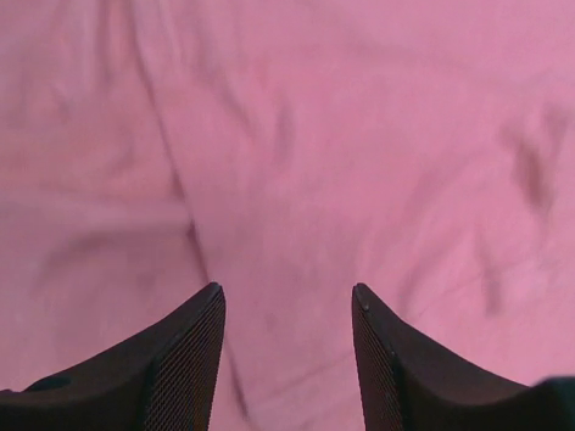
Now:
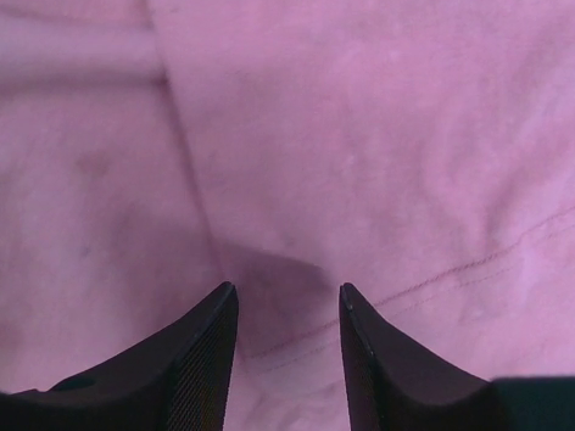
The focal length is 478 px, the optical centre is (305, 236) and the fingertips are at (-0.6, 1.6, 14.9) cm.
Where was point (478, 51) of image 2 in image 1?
[381, 197]
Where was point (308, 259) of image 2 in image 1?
[284, 335]
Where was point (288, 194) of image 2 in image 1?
[268, 291]
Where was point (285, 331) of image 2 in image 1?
[275, 383]
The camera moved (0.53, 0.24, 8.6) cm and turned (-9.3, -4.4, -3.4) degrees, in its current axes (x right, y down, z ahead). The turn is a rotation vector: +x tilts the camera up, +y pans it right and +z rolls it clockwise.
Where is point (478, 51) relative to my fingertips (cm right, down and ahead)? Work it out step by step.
Same point in image 1: (381, 197)
Lens distortion: small
Without the rotation = (381, 197) rotated by (9.3, 4.4, 3.4) degrees = (426, 122)
Shift in y = 122 − 51 = 71 px
Pixels from centre = 122 − 236 = -114 px
Depth = (focal length × move down − pixels from centre × move ahead) / shift = (478 × 0.24 − (-114) × 8.6) / 71 = (114.72 − (-980.4)) / 71 = 1095.12 / 71 = 15.4 cm
Right of the camera = (x − centre x) × depth / focal length = (478 − 305) × 15.4 / 478 = 5.6 cm
Down from the camera = (y − centre y) × depth / focal length = (51 − 236) × 15.4 / 478 = -6.0 cm
Offset = (right, down, depth) − fingertips = (5.6, -6.0, 15.4) − (-0.6, 1.6, 14.9) = (6.2, -7.6, 0.5) cm
If I closed now, would that point be between the fingertips? no
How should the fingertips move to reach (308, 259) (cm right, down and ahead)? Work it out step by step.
Same point in image 1: (284, 335)
Lens distortion: small
Without the rotation = (284, 335) rotated by (9.3, 4.4, 3.4) degrees = (317, 256)
Shift in x = 317 − 308 = 9 px, too small to triangulate
Depth ≈ 16.0 cm
Right of the camera = (x − centre x) × depth / focal length = (308 − 305) × 16.0 / 478 = 0.1 cm
Down from the camera = (y − centre y) × depth / focal length = (259 − 236) × 16.0 / 478 = 0.8 cm
Offset = (right, down, depth) − fingertips = (0.1, 0.8, 16.0) − (-0.6, 1.6, 14.9) = (0.7, -0.8, 1.1) cm
If I closed now, would that point be between the fingertips? maybe
